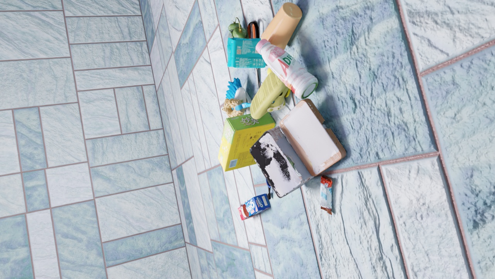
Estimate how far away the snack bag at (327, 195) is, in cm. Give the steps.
Opposite edges: (326, 175), (326, 211)
Actual size across the line of sight: about 9.3 cm
Apparent size = 211 - 175 = 36 px
Focal length: about 350 px
Depth = focal length * actual size / apparent size = 350 * 9.3 / 36 = 90.4 cm
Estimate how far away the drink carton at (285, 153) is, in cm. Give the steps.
Opposite edges: (278, 141), (294, 169)
Actual size across the line of sight: about 10.0 cm
Apparent size = sqrt((294 - 278)^2 + (169 - 141)^2) = 32 px
Depth = focal length * actual size / apparent size = 350 * 10.0 / 32 = 109.4 cm
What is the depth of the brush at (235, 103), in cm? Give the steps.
Opposite edges: (221, 106), (272, 110)
Actual size across the line of sight: about 17.5 cm
Apparent size = sqrt((272 - 221)^2 + (110 - 106)^2) = 51 px
Depth = focal length * actual size / apparent size = 350 * 17.5 / 51 = 120.1 cm
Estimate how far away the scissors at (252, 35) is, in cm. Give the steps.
Opposite edges: (252, 21), (257, 86)
Actual size across the line of sight: about 22.6 cm
Apparent size = sqrt((257 - 252)^2 + (86 - 21)^2) = 65 px
Depth = focal length * actual size / apparent size = 350 * 22.6 / 65 = 121.7 cm
